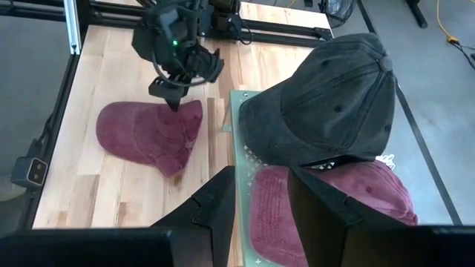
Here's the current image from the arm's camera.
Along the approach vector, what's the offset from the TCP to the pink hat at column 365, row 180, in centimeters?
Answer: 18.1 centimeters
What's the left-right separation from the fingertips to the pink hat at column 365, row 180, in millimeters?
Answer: right: 154 millimeters
